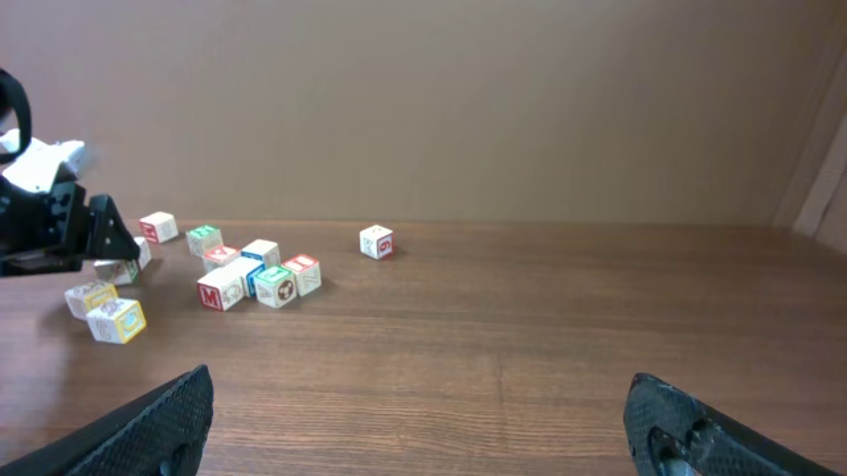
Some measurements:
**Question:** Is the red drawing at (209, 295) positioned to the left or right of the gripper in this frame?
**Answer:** left

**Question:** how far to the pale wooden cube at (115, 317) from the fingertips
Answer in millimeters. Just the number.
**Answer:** 388

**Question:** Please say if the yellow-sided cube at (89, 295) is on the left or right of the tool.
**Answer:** left

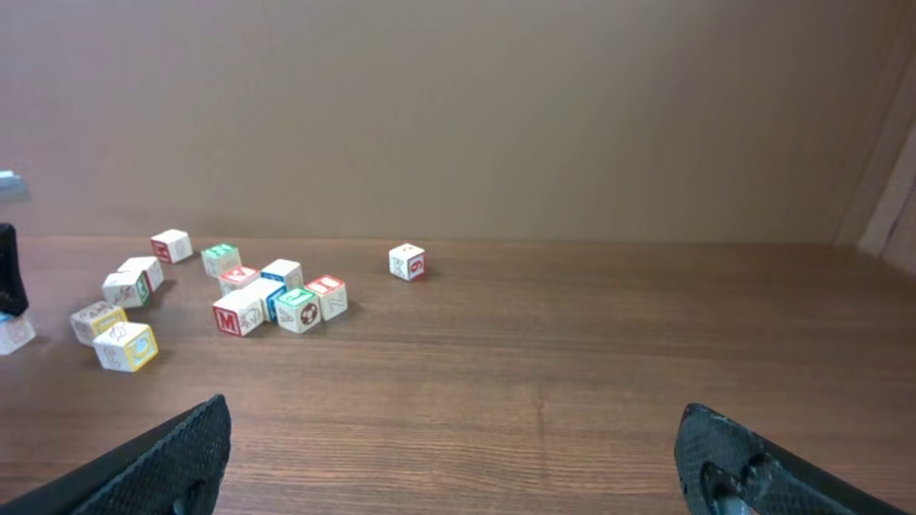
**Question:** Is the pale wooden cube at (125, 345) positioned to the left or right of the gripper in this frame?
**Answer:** left

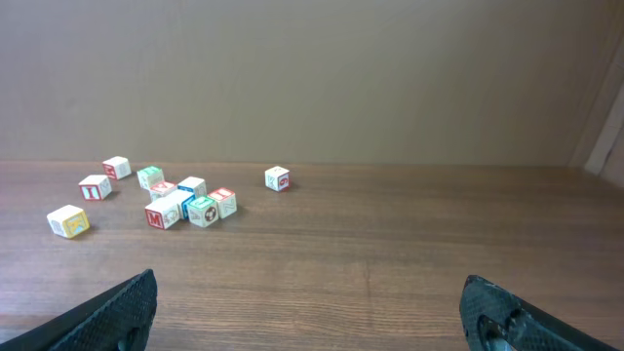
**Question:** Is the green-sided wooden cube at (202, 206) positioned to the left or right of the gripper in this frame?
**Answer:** left

